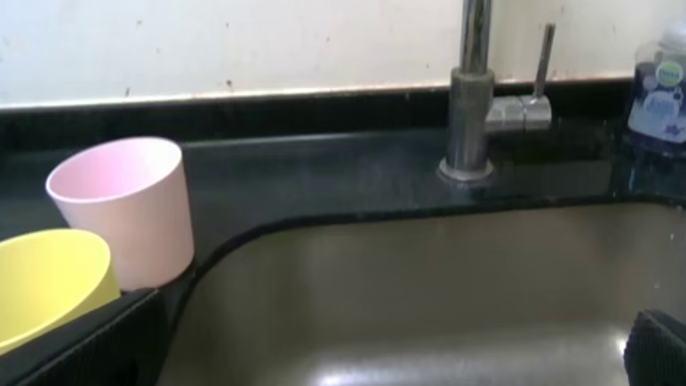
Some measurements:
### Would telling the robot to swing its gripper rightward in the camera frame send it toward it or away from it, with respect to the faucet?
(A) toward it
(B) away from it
A

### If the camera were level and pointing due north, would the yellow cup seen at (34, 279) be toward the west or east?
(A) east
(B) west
B

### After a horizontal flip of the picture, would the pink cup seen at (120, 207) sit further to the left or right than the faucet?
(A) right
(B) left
A

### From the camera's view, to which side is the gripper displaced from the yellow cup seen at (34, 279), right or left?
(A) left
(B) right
B

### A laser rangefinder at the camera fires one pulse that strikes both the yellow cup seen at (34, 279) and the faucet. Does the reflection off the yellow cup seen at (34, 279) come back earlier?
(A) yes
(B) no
A

